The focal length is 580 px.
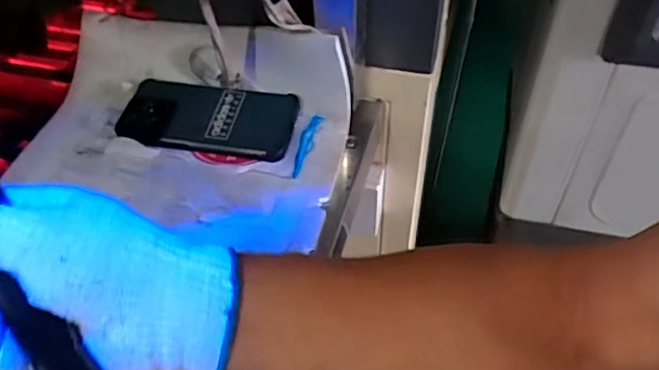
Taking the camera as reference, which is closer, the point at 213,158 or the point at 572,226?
the point at 213,158

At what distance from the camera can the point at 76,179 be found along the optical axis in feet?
1.688

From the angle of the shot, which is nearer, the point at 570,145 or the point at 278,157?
the point at 278,157

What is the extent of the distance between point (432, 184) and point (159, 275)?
3.434ft

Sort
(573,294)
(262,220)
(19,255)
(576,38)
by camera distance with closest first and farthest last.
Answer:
(19,255), (573,294), (262,220), (576,38)

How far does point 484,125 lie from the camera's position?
1215 millimetres

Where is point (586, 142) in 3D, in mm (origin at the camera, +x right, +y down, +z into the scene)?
(300, -49, 682)

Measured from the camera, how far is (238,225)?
1.593 feet

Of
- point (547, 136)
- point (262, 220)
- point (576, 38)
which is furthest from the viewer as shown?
point (547, 136)

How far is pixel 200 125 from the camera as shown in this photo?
21.69 inches

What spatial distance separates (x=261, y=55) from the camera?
572 mm

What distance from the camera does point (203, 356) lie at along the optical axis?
0.933 ft

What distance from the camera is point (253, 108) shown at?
567 millimetres

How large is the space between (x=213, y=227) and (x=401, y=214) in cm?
31.6

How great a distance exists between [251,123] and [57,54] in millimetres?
348

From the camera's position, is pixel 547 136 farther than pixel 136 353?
Yes

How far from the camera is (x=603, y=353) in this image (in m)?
0.326

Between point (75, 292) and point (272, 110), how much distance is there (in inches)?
13.25

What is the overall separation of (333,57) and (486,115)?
0.748 metres

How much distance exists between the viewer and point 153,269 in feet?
0.884

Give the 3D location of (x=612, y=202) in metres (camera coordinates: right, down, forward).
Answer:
(0.353, 0.022, 0.728)

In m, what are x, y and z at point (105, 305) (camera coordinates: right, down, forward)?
(-0.101, 0.054, 0.263)

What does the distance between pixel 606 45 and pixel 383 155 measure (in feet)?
0.847
